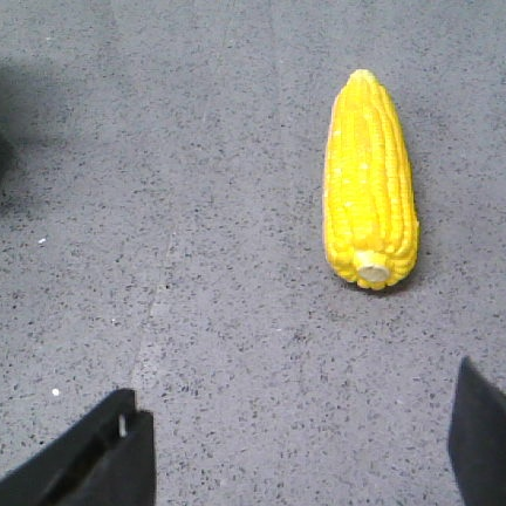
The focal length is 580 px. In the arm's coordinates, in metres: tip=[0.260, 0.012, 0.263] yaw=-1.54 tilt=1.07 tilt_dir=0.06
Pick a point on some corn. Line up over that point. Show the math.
Corn: pixel (369, 205)
Spot straight below the gripper: below the image
Offset right in the image ~ 0.032 m
Offset up in the image ~ 0.167 m
Image right, in the arm's axes = (cos(yaw), sin(yaw)) = (cos(-1.54), sin(-1.54)) = (0.031, -1.000)
Image up, in the arm's axes = (-sin(yaw), cos(yaw)) = (1.000, 0.031)
Move = offset right * image right + offset up * image up = 0.032 * (0.031, -1.000) + 0.167 * (1.000, 0.031) = (0.168, -0.027) m
Target = tip + move = (0.260, 0.012) + (0.168, -0.027) = (0.428, -0.015) m
Distance to move = sqrt(0.168**2 + (-0.027)**2) = 0.170 m
Lined up already (within 0.02 m)? 0.170 >= 0.02, so no
